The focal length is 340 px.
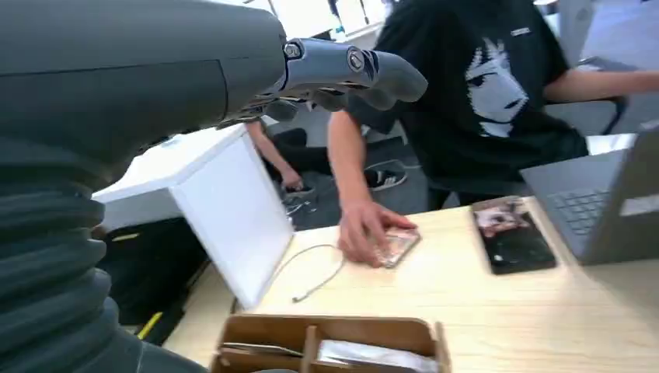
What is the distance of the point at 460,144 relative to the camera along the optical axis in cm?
78.4

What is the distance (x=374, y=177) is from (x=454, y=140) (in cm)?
130.4

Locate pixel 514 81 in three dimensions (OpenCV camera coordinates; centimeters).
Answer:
(40.4, -23.3, 72.8)

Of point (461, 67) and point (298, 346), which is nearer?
point (298, 346)

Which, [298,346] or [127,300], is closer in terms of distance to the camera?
[298,346]

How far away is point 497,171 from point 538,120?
0.499 feet

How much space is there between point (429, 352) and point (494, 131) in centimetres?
63.6

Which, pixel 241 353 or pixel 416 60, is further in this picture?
pixel 416 60

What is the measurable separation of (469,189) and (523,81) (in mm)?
262

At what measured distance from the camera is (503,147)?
77.1 cm

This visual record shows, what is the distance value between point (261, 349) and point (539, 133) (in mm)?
795

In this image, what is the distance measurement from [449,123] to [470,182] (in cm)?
14.9

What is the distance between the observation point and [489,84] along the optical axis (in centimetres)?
72.1

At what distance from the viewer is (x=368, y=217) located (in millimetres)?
568

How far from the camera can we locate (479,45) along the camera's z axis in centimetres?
69.2

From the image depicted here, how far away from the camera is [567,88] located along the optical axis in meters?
0.831

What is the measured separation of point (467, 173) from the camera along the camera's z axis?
803 mm

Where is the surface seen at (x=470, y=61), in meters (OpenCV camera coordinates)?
(0.297, -0.267, 0.703)

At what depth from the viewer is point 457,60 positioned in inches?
27.73

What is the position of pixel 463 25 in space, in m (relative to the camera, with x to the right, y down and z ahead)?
(0.272, -0.329, 0.676)

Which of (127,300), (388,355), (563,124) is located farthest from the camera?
(563,124)

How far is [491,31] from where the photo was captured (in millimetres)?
697

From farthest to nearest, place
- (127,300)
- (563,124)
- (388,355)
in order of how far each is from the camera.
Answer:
(563,124)
(127,300)
(388,355)
